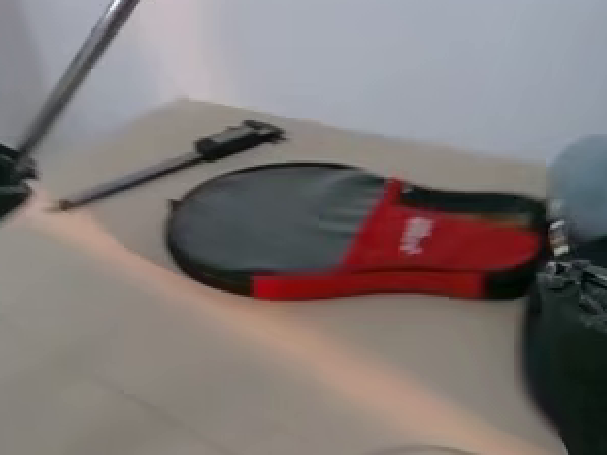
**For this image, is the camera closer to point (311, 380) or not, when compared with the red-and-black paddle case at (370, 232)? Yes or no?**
Yes.

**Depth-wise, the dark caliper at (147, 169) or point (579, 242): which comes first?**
point (579, 242)

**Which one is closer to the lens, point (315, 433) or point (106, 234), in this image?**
point (315, 433)

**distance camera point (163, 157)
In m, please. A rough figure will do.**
0.78

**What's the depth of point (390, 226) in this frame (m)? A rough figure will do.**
0.57

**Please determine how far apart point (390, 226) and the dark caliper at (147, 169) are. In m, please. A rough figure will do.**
0.28

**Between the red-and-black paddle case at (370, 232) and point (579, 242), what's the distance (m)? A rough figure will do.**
0.13

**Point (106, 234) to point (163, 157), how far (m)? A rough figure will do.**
0.15

